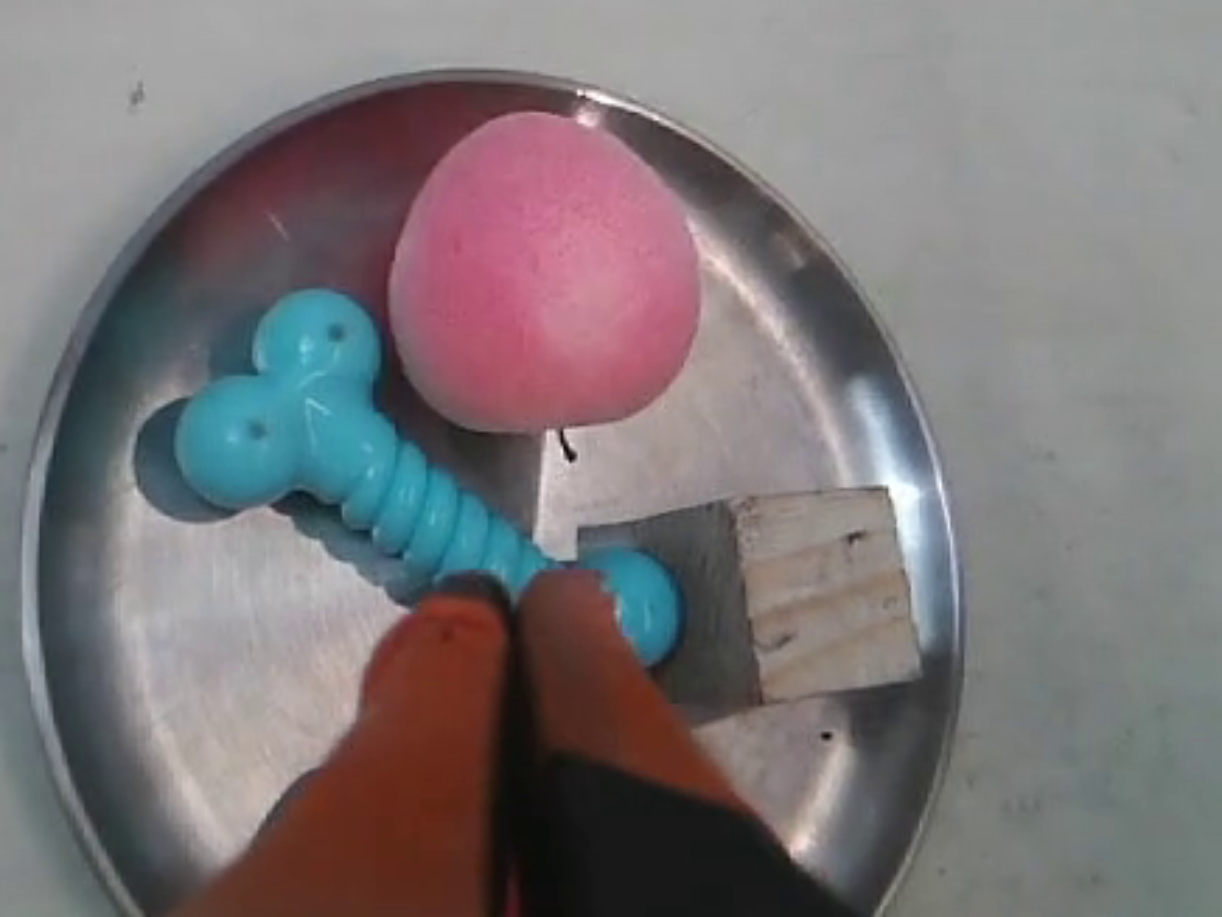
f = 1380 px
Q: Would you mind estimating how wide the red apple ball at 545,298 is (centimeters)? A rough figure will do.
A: About 7 centimeters, judging by the image.
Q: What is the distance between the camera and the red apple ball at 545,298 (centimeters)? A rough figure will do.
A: Somewhere near 30 centimeters.
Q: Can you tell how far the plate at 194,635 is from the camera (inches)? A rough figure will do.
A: Estimated at 12 inches.
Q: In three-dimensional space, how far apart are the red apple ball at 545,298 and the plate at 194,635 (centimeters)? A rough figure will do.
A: Somewhere around 11 centimeters.
